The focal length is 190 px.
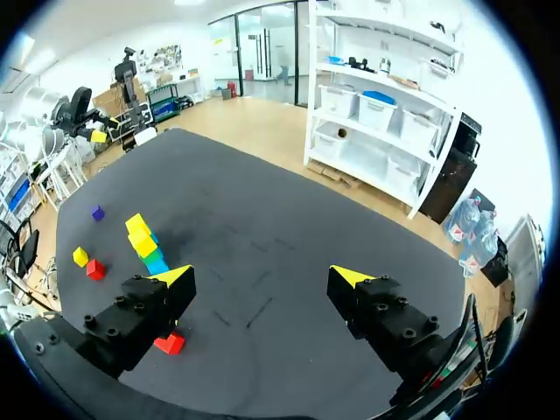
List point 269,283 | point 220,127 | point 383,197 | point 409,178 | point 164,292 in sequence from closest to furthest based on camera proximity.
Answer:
point 164,292 → point 269,283 → point 409,178 → point 383,197 → point 220,127

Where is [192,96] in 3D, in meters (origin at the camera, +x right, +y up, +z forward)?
(-1.667, 2.343, 3.290)

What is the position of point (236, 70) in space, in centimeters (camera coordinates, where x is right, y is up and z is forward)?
(-69.6, 291.3, 321.9)

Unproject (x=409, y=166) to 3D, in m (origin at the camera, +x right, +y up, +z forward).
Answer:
(1.091, 0.293, 1.116)

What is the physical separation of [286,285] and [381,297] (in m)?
0.217

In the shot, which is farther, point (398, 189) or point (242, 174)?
point (398, 189)

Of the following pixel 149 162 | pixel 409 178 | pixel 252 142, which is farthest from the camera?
pixel 252 142

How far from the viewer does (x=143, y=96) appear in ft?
7.447

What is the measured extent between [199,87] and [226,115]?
153.7 cm

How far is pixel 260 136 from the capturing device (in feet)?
7.206

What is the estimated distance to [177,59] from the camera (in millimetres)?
2585

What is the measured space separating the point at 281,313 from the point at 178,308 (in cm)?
19.4

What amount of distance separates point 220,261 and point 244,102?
3.723 metres

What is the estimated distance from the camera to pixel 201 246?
31.4 centimetres

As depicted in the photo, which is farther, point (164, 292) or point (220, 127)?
point (220, 127)

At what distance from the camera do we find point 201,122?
8.777 ft

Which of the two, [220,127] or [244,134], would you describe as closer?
[244,134]

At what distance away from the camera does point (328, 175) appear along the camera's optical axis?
5.139ft

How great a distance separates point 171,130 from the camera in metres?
0.723

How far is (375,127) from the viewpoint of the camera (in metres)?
1.083

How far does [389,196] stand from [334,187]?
0.533 m

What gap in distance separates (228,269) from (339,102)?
1.362 m

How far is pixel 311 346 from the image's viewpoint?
0.193 meters
